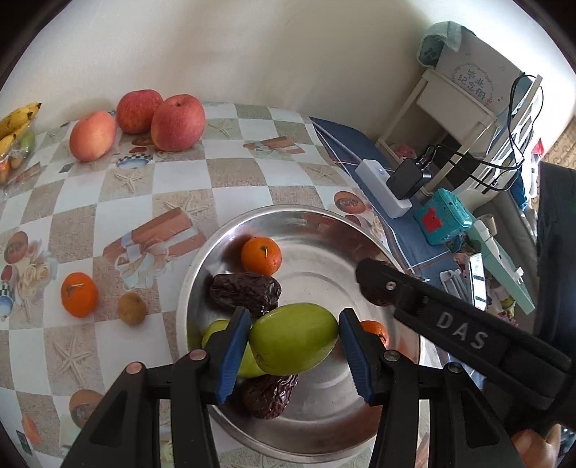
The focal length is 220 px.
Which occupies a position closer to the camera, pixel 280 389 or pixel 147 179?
pixel 280 389

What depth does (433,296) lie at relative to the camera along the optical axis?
7.4 centimetres

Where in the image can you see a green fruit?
[214, 327]

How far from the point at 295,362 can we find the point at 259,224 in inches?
5.09

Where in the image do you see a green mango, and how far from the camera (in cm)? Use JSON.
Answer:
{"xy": [294, 337], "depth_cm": 9.3}

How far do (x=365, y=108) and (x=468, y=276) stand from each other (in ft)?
1.47

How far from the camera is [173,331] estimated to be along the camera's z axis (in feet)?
0.47

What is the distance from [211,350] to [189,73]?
419mm

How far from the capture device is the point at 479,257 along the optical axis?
26.5 cm

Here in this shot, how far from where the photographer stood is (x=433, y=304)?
0.240 feet

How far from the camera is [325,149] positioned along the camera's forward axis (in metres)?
0.38

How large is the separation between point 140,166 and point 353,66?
0.45 meters

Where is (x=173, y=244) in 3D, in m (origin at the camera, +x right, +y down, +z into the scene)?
(-0.102, 0.007, 0.182)

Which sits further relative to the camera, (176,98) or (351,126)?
(351,126)

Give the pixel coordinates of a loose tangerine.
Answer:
(79, 294)

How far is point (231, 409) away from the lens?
11.0cm

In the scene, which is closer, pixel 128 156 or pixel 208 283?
pixel 208 283

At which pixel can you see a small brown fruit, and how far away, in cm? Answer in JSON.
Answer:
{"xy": [132, 308], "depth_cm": 12.5}

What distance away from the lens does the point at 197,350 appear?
72 mm

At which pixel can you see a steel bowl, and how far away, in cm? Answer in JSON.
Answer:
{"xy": [325, 230], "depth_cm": 23.2}

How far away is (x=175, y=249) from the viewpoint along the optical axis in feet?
0.59

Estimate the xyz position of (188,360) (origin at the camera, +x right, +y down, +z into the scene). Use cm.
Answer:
(-3.6, 4.5, 6.6)
